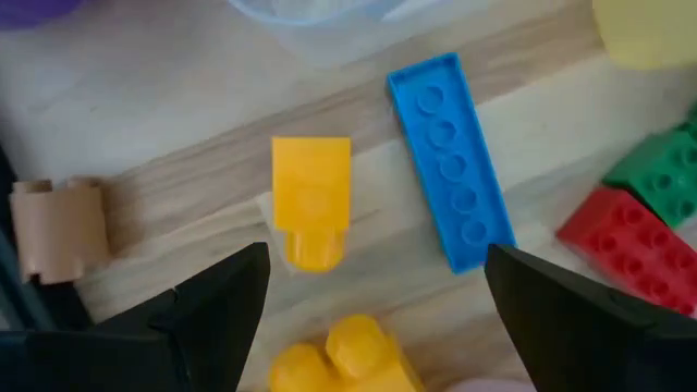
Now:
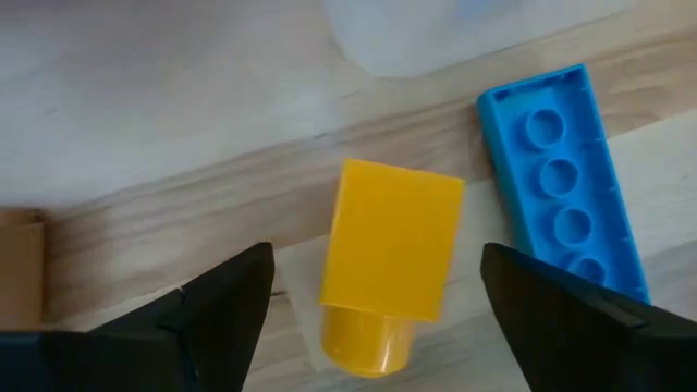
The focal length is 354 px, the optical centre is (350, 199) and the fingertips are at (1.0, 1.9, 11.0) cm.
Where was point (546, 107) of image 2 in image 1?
[432, 84]
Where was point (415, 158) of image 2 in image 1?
[348, 125]
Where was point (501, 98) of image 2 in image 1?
[399, 80]
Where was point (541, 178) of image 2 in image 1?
[430, 134]
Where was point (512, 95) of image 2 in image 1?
[407, 77]
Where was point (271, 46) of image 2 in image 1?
[240, 52]
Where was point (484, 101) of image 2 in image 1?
[388, 82]
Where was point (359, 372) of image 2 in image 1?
[312, 269]
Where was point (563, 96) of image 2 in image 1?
[444, 75]
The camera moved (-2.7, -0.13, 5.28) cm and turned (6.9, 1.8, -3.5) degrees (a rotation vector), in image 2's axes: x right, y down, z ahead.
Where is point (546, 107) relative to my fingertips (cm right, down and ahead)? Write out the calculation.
Same point in image 1: (432, 84)
Lens distortion: small
Corrected for the turn = (432, 84) rotated by (-6.9, -1.8, 3.5) degrees = (423, 135)
Shift in x = 423 - 546 = -123 px
Pixels from centre = 423 - 350 = 73 px
Depth = (focal length * move right - pixels from centre * move ahead) / shift = (354 * (-2.7) - 73 * 5.28) / (-123) = (-955.8 - 385.44) / (-123) = -1341.24 / (-123) = 10.9 cm
Right of the camera = (x - centre x) * depth / focal length = (546 - 350) * 10.9 / 354 = 6.0 cm
Down from the camera = (y - centre y) * depth / focal length = (107 - 199) * 10.9 / 354 = -2.8 cm
Offset = (right, down, depth) - fingertips = (6.0, -2.8, 10.9) - (1.0, 1.9, 11.0) = (5.0, -4.7, -0.1) cm
Between the fingers? no
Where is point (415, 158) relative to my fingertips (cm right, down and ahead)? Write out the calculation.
Same point in image 1: (348, 125)
Lens distortion: small
Corrected for the turn = (348, 125) rotated by (-6.9, -1.8, 3.5) degrees = (340, 168)
Shift in x = 340 - 415 = -75 px
Pixels from centre = 340 - 350 = -10 px
Depth = (focal length * move right - pixels from centre * move ahead) / shift = (354 * (-2.7) - (-10) * 5.28) / (-75) = (-955.8 - (-52.8)) / (-75) = -903 / (-75) = 12.0 cm
Right of the camera = (x - centre x) * depth / focal length = (415 - 350) * 12.0 / 354 = 2.2 cm
Down from the camera = (y - centre y) * depth / focal length = (158 - 199) * 12.0 / 354 = -1.4 cm
Offset = (right, down, depth) - fingertips = (2.2, -1.4, 12.0) - (1.0, 1.9, 11.0) = (1.2, -3.3, 1.0) cm
Between the fingers? no
